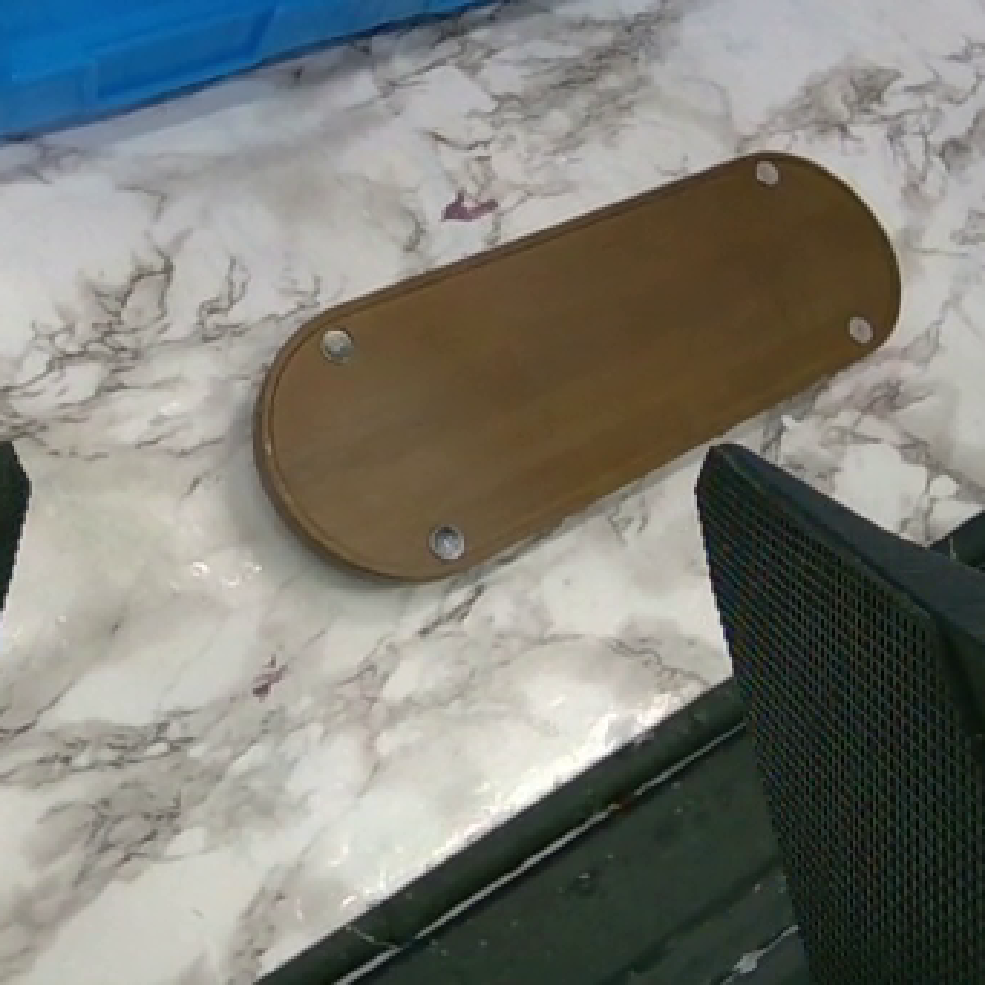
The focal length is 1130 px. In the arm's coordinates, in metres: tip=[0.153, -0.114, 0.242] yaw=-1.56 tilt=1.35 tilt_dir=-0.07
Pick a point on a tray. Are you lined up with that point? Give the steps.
Tray: at (358, 470)
Spot straight below the gripper: (139, 706)
Offset right in the picture ≈ 0.061 m
Offset up in the picture ≈ 0.074 m
Picture right, in the arm's axes = (cos(yaw), sin(yaw)) = (cos(-1.56), sin(-1.56)) = (0.011, -1.000)
Picture up, in the arm's axes = (-sin(yaw), cos(yaw)) = (1.000, 0.011)
Move = offset right × picture right + offset up × picture up = 0.061 × (0.011, -1.000) + 0.074 × (1.000, 0.011) = (0.075, -0.060) m
Target = tip + move = (0.153, -0.114) + (0.075, -0.060) = (0.228, -0.174) m
Length of the move = √(0.075² + (-0.060)²) = 0.096 m
Lined up (within 0.02 m)? 0.096 ≥ 0.02, so no
